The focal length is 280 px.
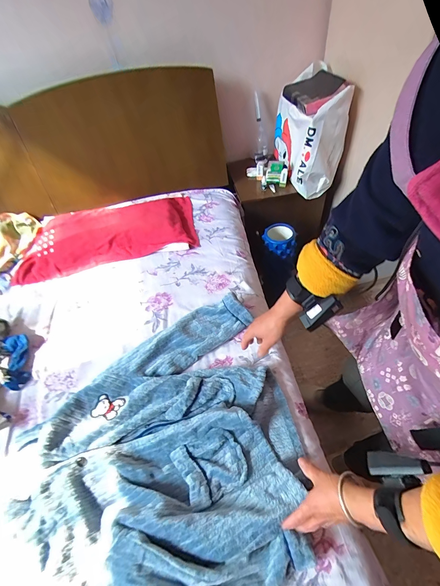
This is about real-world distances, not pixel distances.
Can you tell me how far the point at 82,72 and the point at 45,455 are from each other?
4.153 feet

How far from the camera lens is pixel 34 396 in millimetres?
708

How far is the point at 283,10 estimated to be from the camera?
1.08 m

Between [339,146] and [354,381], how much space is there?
83.2 cm

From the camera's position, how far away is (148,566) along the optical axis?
462 mm

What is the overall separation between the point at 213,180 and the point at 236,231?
2.535 feet

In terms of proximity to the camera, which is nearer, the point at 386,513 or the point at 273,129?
the point at 386,513

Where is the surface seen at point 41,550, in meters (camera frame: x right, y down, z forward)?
(-0.316, 0.455, 0.497)

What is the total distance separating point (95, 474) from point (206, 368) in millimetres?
321

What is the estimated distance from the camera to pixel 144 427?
0.62 meters

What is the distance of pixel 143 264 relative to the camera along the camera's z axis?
96.8 cm

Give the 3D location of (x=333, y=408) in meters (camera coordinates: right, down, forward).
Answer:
(0.401, 0.407, 0.992)

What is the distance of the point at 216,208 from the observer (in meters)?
1.13

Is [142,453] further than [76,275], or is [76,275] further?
[76,275]

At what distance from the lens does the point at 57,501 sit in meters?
0.54

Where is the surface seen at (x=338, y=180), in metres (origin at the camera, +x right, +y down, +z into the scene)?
(0.484, -0.460, 1.153)

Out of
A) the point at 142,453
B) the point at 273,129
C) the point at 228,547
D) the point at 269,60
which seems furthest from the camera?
the point at 273,129

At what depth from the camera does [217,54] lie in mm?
1069

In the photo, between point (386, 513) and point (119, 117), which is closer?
point (386, 513)

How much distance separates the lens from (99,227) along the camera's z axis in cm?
103.6

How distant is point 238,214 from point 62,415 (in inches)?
35.06

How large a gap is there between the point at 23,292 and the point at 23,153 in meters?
0.44

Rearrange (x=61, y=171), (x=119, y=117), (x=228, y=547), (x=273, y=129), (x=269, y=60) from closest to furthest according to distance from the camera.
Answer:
(x=228, y=547)
(x=119, y=117)
(x=61, y=171)
(x=269, y=60)
(x=273, y=129)
